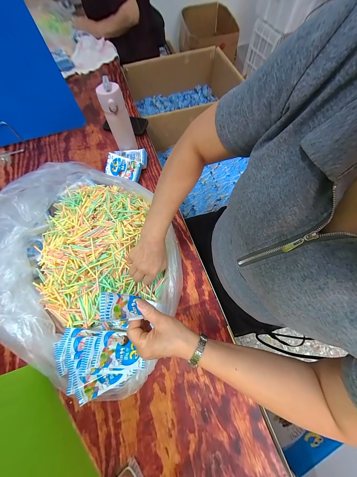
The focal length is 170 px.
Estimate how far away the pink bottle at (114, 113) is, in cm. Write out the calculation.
Edge pixels: (102, 76), (132, 149)
True size ≈ 25.0 cm
Apparent size = sqrt((132 - 102)^2 + (149 - 76)^2) = 79 px
Depth = focal length * true size / apparent size = 170 * 25.0 / 79 = 53.8 cm
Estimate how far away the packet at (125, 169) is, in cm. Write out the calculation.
Edge pixels: (106, 163), (141, 172)
True size ≈ 11.5 cm
Apparent size = sqrt((141 - 106)^2 + (172 - 163)^2) = 36 px
Depth = focal length * true size / apparent size = 170 * 11.5 / 36 = 54.3 cm
